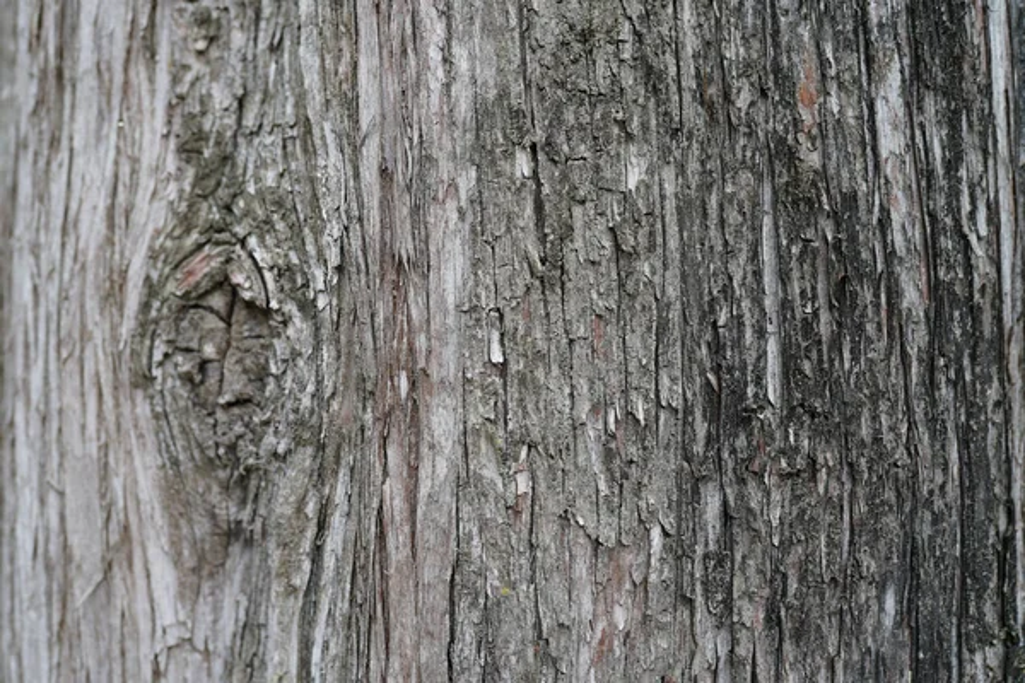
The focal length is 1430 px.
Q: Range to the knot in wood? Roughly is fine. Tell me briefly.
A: 16 in, roughly.
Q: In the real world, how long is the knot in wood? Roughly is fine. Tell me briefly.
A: Estimated 3 in.
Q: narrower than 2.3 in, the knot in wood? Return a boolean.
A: True
